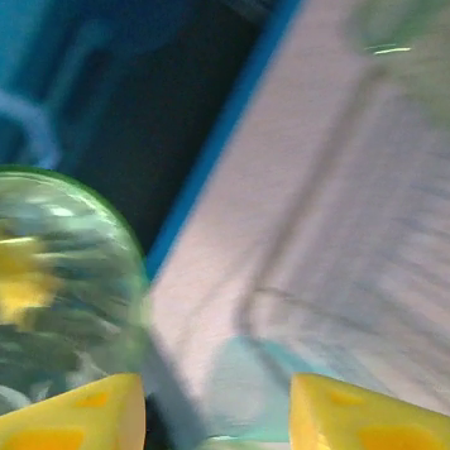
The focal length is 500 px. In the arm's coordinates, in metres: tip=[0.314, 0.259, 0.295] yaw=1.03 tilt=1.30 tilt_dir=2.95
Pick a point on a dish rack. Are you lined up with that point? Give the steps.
Dish rack: pixel (441, 276)
Spot straight below the gripper: right of the image
Gap right in the image ≈ -0.070 m
Gap up in the image ≈ 0.167 m
Image right, in the arm's axes = (cos(yaw), sin(yaw)) = (cos(1.03), sin(1.03)) = (0.515, 0.857)
Image up, in the arm's axes = (-sin(yaw), cos(yaw)) = (-0.857, 0.515)
Move = gap right × image right + gap up × image up = -0.070 × (0.515, 0.857) + 0.167 × (-0.857, 0.515) = (-0.179, 0.026) m
New position = tip + move = (0.314, 0.259) + (-0.179, 0.026) = (0.135, 0.285) m
Length of the move = √((-0.179)² + 0.026²) = 0.181 m
Lined up (within 0.02 m)? 0.181 ≥ 0.02, so no
